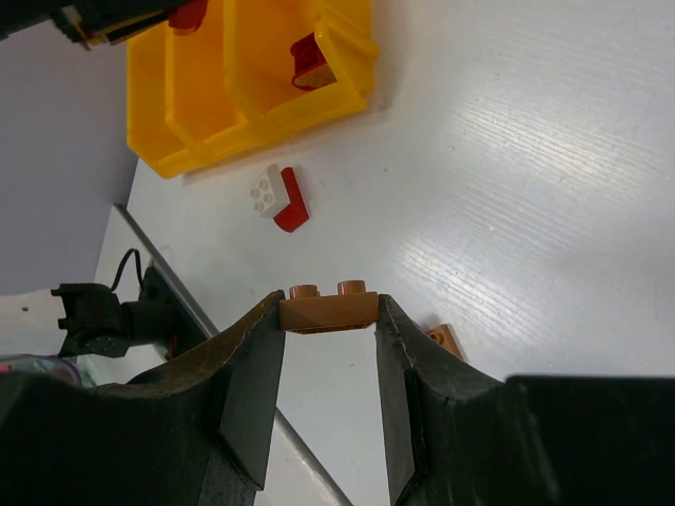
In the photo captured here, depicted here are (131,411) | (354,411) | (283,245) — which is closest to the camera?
(131,411)

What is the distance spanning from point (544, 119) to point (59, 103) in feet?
2.269

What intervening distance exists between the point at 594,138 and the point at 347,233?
210 mm

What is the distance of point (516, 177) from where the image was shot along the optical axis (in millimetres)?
286

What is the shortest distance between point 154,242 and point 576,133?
1.989 ft

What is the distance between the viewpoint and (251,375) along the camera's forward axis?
9.5 centimetres

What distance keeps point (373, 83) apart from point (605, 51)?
180 millimetres

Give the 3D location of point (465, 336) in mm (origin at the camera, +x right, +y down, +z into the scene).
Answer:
(90, 64, 309)

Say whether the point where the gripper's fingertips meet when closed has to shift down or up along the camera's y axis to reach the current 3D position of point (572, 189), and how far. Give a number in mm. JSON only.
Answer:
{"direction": "up", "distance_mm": 58}

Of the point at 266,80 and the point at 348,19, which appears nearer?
the point at 348,19

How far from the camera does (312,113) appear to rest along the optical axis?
0.373 metres

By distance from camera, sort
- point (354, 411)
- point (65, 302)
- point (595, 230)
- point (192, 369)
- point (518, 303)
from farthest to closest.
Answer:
point (65, 302)
point (354, 411)
point (518, 303)
point (595, 230)
point (192, 369)

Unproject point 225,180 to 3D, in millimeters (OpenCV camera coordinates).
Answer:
(-153, -89, 527)

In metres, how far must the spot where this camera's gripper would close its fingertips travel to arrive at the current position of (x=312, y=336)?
0.278

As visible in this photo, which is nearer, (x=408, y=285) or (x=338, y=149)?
(x=408, y=285)

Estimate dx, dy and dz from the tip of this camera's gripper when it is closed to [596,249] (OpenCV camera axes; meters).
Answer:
(0.160, -0.019, 0.104)

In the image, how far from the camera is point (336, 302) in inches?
5.05

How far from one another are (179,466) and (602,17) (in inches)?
12.54

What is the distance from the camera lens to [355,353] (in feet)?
1.243

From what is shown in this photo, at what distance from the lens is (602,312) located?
0.820 ft

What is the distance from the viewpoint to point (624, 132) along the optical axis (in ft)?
0.801

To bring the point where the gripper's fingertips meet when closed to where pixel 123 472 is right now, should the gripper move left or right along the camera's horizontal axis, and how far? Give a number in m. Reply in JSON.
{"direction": "left", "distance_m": 0.021}

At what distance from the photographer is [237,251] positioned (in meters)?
0.506

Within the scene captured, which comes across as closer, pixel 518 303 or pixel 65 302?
pixel 518 303

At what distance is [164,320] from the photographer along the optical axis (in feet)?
1.858

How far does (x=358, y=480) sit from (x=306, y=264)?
208mm

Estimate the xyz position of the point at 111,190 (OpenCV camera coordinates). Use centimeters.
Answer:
(-42.7, -11.0, 74.9)
